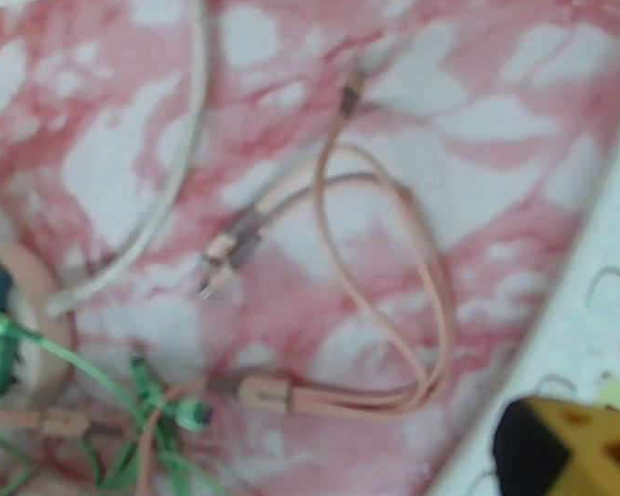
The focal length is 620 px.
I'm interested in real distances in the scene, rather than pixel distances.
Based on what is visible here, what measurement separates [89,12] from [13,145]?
0.286 feet

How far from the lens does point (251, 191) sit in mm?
267

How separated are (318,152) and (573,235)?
112mm

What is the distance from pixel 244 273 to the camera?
0.270m

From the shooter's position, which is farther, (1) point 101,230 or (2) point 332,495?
(1) point 101,230

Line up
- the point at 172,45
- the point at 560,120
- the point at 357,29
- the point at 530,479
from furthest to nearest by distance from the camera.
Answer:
the point at 172,45, the point at 357,29, the point at 560,120, the point at 530,479

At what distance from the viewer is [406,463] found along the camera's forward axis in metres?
0.250

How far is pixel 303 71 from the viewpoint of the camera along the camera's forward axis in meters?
0.256

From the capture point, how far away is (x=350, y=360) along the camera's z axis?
0.257 metres

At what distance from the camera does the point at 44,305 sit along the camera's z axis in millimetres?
286

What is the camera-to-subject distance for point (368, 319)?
0.831 feet

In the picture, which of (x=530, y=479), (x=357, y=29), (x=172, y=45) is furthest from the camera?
(x=172, y=45)

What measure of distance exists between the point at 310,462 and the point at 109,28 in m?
0.233

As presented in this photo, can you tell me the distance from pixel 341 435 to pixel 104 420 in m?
0.126

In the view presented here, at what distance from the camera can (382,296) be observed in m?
0.251

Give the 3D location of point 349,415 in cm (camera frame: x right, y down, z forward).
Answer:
(1.8, 7.1, 25.3)

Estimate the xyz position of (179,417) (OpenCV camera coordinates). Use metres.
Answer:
(-0.059, 0.081, 0.277)

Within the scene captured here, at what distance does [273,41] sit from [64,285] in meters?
0.164

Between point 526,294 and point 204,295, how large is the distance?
0.137 metres

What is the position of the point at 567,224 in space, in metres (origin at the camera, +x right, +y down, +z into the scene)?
(0.101, -0.006, 0.225)

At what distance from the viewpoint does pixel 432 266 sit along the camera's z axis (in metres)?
0.243

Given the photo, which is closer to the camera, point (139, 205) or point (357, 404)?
point (357, 404)

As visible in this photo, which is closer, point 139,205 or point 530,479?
point 530,479
